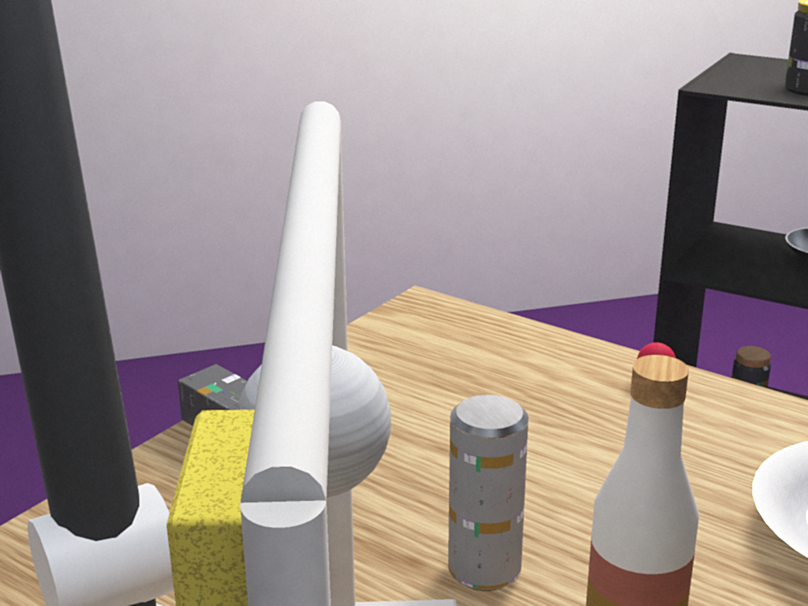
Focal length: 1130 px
measured depth of the bottle near (646,499) (metres) = 0.628
estimated depth of the can near (487,491) (metres) = 0.762
range to the spot at pixel (117,32) (metres) = 2.653
camera-nearest of the spot at pixel (208,409) and the spot at pixel (353,469) = spot at pixel (353,469)
the spot at pixel (775,121) z-depth (metres) = 3.218
point-to-point distance the bottle near (646,499)–the can near (487,491) (metres) = 0.156
measured depth of the spot at pixel (166,564) (metres) = 0.663
sensor-to-spot at pixel (617,488) distance (metres) = 0.639
